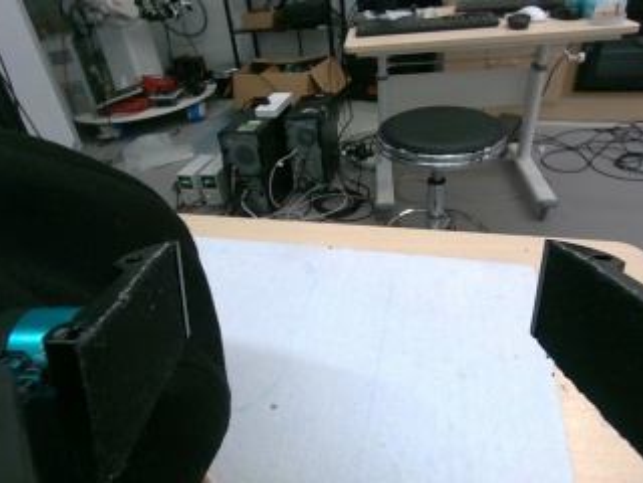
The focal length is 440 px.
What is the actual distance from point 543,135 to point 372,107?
96.3 cm

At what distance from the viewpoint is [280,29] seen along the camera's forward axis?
2841 millimetres

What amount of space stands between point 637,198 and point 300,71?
6.022 ft

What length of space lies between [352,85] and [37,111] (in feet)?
5.816

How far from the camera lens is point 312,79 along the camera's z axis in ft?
8.191

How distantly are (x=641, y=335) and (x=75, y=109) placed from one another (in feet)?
10.518

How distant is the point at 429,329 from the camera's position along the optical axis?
1.160ft

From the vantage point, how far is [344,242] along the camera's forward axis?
477 mm

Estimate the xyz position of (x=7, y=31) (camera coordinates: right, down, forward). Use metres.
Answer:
(-1.393, -0.931, 1.891)

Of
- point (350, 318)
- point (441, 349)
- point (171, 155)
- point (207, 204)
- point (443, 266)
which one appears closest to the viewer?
point (441, 349)

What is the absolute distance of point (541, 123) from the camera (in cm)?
228.4

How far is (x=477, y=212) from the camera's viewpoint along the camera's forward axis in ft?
5.462

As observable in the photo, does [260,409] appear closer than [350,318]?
Yes

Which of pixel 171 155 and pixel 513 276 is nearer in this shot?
pixel 513 276

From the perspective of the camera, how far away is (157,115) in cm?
298.0

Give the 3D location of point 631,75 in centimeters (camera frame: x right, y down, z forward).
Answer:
(151.7, -81.1, 214.3)

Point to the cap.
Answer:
[9,242]

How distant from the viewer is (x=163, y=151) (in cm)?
244.2
